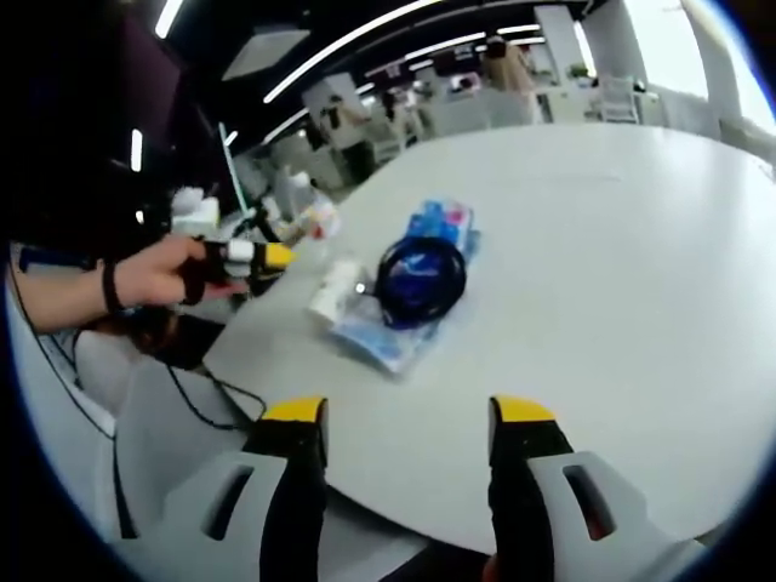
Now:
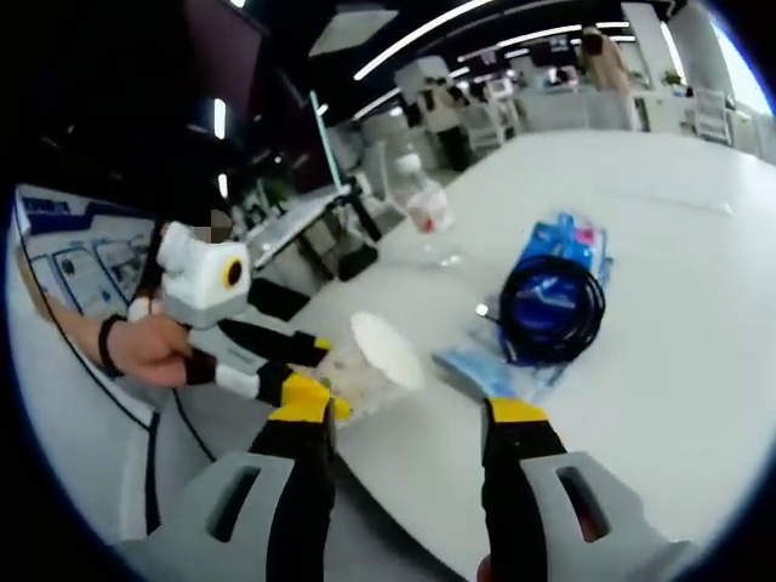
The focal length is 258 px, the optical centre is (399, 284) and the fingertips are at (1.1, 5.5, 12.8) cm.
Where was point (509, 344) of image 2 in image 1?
[387, 312]
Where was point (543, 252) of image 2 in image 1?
[414, 236]
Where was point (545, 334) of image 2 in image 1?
[415, 299]
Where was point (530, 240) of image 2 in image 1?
[407, 230]
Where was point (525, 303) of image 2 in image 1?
[397, 277]
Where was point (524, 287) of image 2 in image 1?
[395, 265]
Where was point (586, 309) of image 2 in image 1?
[450, 276]
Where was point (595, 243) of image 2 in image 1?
[463, 221]
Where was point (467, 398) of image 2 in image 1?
[359, 363]
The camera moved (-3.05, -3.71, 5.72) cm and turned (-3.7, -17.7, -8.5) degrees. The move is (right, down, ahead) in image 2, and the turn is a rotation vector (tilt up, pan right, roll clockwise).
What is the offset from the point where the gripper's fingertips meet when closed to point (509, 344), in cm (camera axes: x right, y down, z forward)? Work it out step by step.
In image 1: (387, 312)
Lens distortion: too large to triangulate
Estimated depth ≈ 20.8 cm
Right of the camera ≈ 9.7 cm
Down from the camera ≈ 5.3 cm
Offset = (right, down, depth) − fingertips = (9.7, 5.3, 20.8) − (1.1, 5.5, 12.8) = (8.6, -0.2, 8.0) cm
Between the fingers? no
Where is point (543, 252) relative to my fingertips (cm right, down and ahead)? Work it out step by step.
In image 1: (414, 236)
Lens distortion: too large to triangulate
Estimated depth ≈ 27.7 cm
Right of the camera ≈ 17.5 cm
Down from the camera ≈ -3.8 cm
Offset = (right, down, depth) − fingertips = (17.5, -3.8, 27.7) − (1.1, 5.5, 12.8) = (16.4, -9.3, 14.9) cm
Between the fingers? no
